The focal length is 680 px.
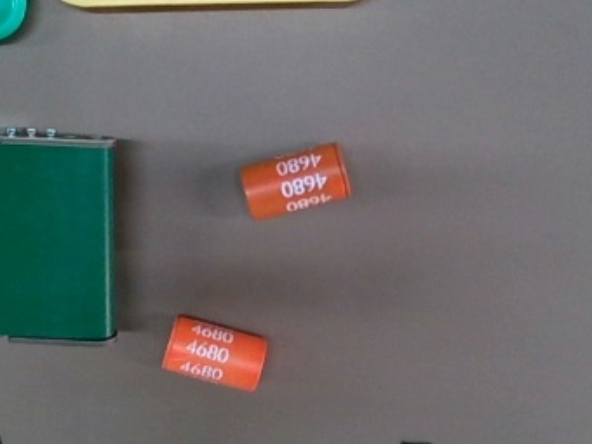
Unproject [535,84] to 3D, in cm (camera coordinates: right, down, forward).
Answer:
(18.9, -10.9, 54.5)

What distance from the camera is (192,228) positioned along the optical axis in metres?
0.563

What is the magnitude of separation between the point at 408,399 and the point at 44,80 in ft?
1.364

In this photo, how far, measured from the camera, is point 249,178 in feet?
1.708

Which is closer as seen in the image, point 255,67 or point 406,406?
point 255,67

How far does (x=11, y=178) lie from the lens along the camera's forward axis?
474 mm

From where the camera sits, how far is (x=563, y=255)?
0.584m

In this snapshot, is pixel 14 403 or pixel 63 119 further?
pixel 14 403

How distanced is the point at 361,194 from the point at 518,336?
0.191 meters

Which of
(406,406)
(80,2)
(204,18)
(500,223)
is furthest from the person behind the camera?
(406,406)

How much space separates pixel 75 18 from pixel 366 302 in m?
0.334

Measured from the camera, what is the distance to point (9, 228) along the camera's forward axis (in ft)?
1.585

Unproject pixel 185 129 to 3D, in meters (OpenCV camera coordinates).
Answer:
(-0.090, -0.075, 0.540)

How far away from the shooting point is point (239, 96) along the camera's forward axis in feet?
1.758

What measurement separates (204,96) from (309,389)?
27.3 cm

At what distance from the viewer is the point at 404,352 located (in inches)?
23.69

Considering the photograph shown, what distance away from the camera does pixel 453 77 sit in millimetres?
540

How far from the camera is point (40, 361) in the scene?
1.926 ft

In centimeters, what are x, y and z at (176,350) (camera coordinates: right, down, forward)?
(-10.0, 10.7, 55.7)

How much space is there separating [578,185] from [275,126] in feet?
0.834

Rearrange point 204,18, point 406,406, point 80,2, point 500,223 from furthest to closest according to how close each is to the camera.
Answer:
point 406,406 > point 500,223 > point 204,18 > point 80,2

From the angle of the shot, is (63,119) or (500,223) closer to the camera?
(63,119)

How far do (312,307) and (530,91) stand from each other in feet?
0.822
